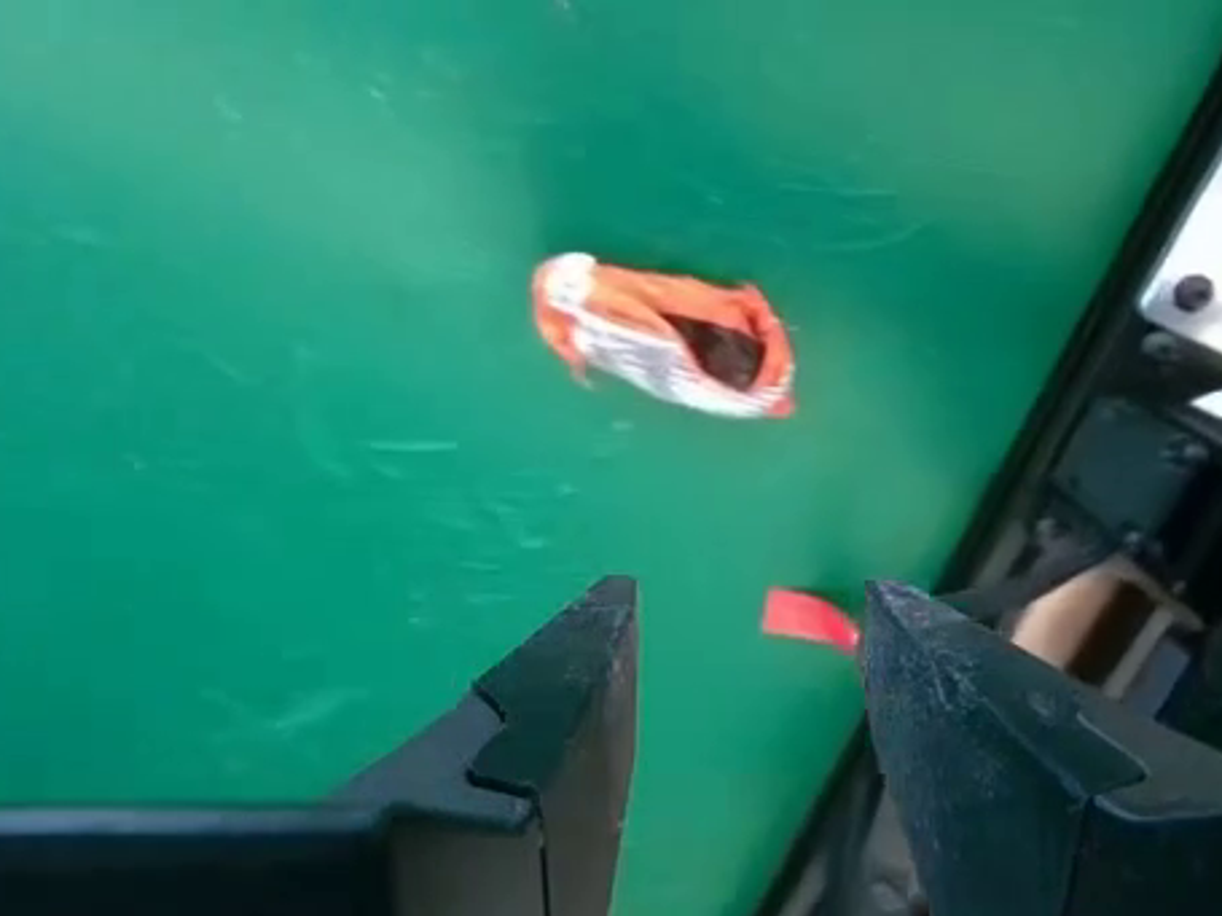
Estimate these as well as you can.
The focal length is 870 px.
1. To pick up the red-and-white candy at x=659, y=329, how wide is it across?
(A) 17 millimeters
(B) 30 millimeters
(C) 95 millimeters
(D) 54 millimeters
B
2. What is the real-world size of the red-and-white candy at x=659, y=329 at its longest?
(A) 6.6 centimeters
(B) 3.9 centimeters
A
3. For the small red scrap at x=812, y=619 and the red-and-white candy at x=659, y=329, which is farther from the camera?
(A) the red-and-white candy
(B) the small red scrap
B
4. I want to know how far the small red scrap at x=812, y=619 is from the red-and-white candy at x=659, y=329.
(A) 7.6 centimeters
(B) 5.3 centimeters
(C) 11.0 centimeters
C
